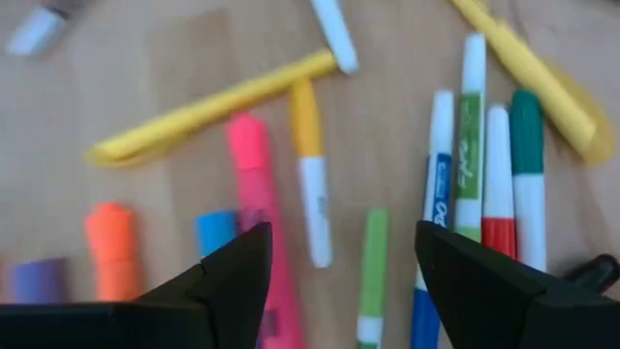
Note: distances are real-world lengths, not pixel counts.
<question>The point at 236,33 from the point at 189,288, distance? No need to be exact.</question>
<answer>Close to 15 centimeters.</answer>
<question>Tell me if the point at 164,152 is nearer to the camera than 10 centimeters.</question>
<answer>no</answer>
<question>The point at 236,33 nearer to the lens than the point at 508,152?</question>
<answer>no</answer>
